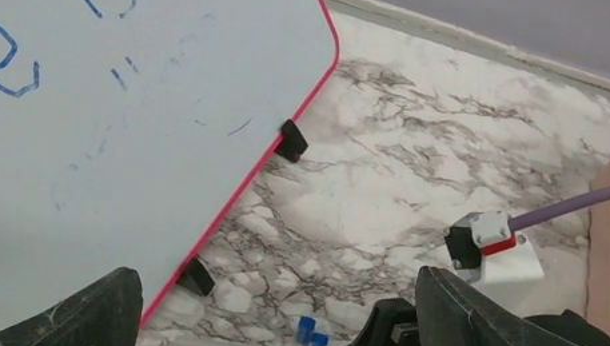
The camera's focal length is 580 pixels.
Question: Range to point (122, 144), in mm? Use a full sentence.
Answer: Looking through the camera, point (122, 144) is about 376 mm away.

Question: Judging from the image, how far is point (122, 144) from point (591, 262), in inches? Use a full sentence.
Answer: Taking depth into account, point (122, 144) and point (591, 262) are 17.4 in apart.

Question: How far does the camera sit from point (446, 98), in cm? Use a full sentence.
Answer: Point (446, 98) is at a depth of 62.1 cm.

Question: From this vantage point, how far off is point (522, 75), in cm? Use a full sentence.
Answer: Point (522, 75) sits 67.4 cm from the camera.

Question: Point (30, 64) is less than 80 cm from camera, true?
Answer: Yes

